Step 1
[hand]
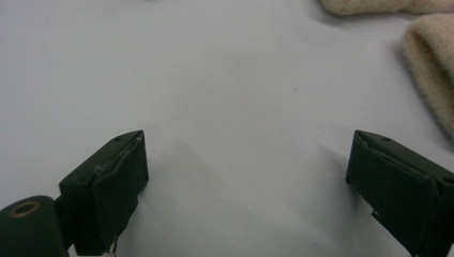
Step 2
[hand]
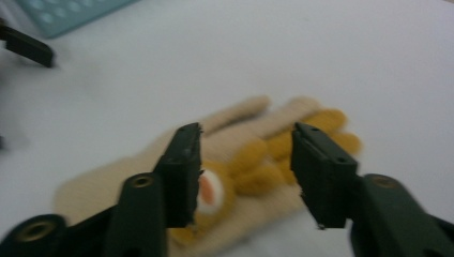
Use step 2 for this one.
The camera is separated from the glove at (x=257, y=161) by 15.3 centimetres.
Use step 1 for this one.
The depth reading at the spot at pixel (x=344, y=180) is 10.3 centimetres.
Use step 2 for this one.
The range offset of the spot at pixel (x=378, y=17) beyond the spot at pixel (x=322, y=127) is 8.7 centimetres.
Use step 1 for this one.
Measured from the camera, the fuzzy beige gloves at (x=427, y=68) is 12.0 centimetres away.
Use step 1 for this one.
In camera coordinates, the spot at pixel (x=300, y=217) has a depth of 9.6 centimetres.
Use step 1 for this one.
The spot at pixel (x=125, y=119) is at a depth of 11.7 centimetres.
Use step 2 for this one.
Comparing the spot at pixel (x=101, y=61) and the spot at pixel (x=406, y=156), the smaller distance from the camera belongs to the spot at pixel (x=406, y=156).
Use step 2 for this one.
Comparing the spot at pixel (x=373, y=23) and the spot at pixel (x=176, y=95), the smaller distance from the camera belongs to the spot at pixel (x=176, y=95).
